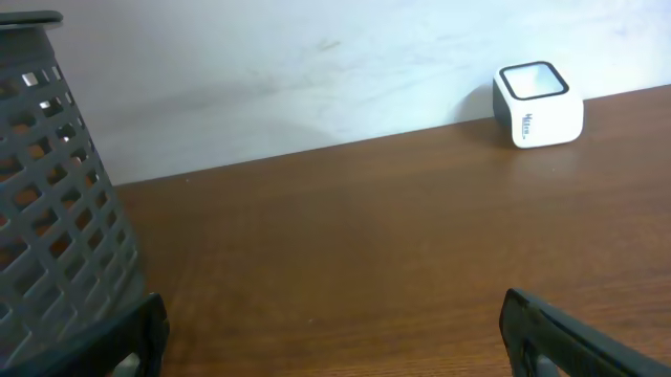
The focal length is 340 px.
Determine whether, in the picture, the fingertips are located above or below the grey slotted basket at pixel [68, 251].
below

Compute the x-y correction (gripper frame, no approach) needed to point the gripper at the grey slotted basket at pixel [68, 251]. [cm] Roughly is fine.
22 centimetres to the left, 10 centimetres down

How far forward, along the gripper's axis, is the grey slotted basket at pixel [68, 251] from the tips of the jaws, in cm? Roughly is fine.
16 centimetres

